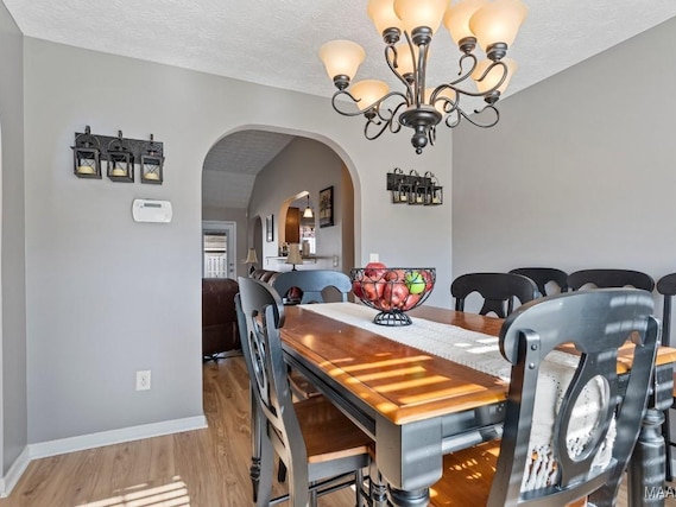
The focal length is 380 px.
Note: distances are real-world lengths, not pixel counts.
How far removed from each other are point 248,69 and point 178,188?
0.91m

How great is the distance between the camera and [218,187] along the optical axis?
780 centimetres

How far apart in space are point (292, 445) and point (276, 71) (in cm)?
232

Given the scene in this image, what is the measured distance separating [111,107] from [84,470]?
81.0 inches

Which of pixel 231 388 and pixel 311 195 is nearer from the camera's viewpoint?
pixel 231 388

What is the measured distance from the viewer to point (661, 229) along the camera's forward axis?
6.73 feet

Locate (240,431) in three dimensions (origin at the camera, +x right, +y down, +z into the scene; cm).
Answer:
(-61, 112, 242)

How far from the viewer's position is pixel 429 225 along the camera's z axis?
3.42 m

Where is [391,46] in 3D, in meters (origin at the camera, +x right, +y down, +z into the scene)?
(0.21, -0.80, 1.47)

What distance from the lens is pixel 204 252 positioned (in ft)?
29.8

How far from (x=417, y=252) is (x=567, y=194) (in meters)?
1.22

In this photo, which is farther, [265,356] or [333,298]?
[333,298]

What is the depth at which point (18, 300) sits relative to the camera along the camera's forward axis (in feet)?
6.65

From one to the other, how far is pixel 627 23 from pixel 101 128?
9.94ft

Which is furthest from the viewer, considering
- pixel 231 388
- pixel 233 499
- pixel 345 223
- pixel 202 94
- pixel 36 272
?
pixel 345 223

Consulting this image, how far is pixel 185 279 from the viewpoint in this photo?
2526 millimetres

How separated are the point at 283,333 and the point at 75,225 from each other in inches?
64.9

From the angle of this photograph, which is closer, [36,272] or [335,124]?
[36,272]

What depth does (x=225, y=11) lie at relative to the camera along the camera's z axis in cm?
195

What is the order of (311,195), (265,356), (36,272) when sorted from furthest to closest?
(311,195) > (36,272) > (265,356)

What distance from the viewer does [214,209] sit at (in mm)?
8405

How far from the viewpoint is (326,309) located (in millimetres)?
2008

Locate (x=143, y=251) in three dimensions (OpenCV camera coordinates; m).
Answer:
(-1.22, -0.02, 2.41)
